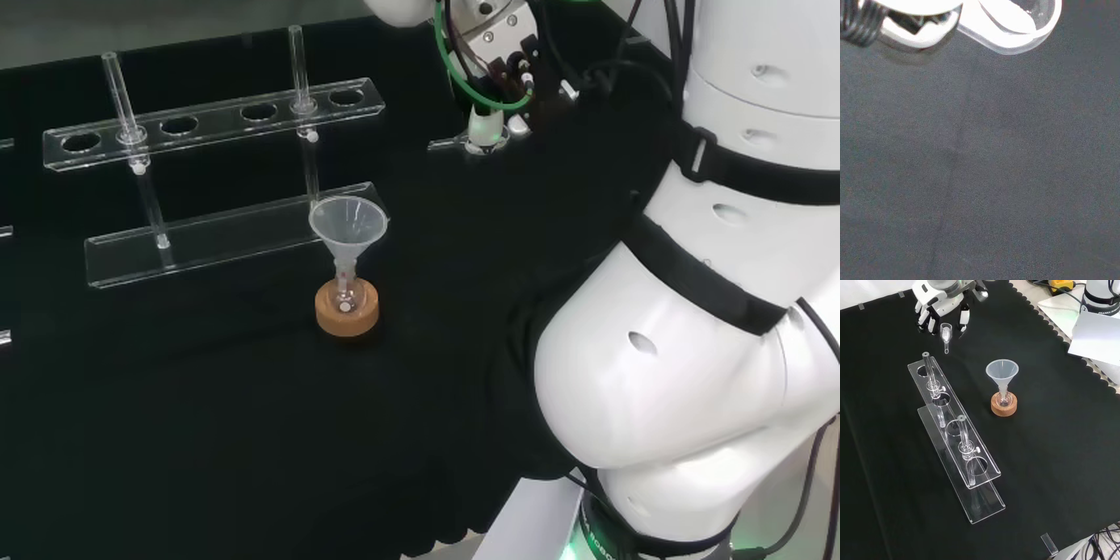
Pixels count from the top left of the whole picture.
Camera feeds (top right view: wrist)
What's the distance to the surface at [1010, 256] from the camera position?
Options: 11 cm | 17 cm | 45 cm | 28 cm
28 cm
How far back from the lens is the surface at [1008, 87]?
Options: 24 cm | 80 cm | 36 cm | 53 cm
36 cm
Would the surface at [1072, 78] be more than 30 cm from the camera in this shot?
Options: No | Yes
Yes
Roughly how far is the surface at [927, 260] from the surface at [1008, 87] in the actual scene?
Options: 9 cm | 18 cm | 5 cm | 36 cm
18 cm
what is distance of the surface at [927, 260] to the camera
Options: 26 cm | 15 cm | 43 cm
26 cm
